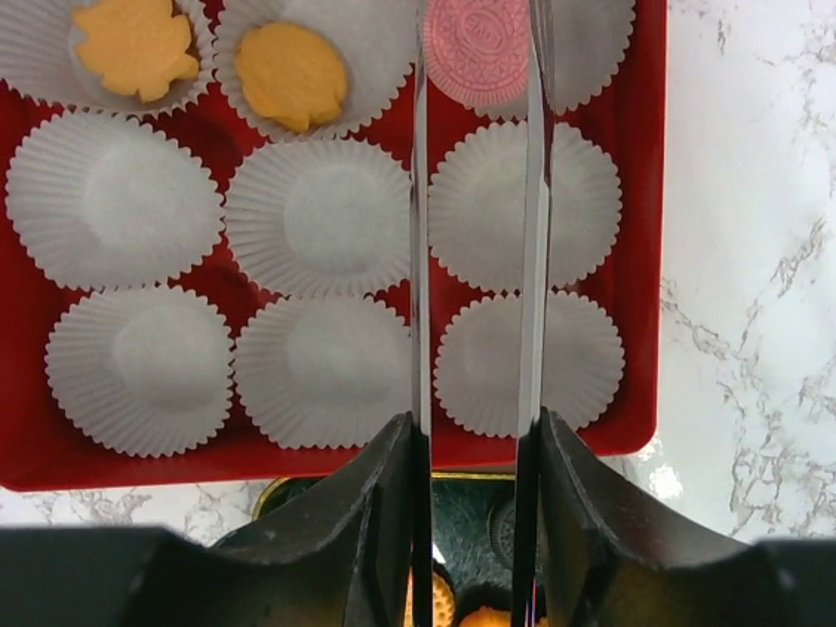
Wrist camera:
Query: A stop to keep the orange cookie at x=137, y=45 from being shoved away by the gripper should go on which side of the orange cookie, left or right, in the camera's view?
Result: Left
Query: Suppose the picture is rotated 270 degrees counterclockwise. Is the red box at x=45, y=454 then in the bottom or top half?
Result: Top
